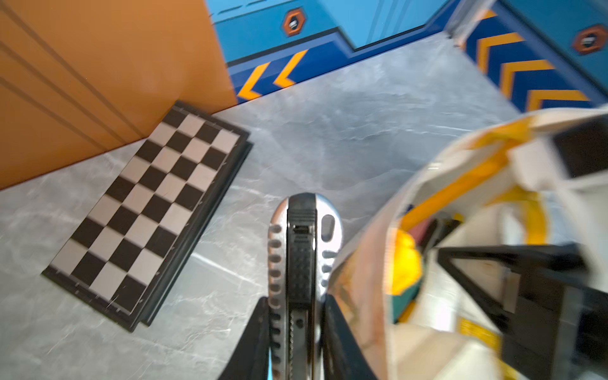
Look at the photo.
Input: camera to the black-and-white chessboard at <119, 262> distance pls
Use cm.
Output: The black-and-white chessboard at <119, 262> appears at a camera distance of 30.1 cm.
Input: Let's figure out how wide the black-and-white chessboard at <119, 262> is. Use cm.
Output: The estimated width of the black-and-white chessboard at <119, 262> is 16.1 cm.
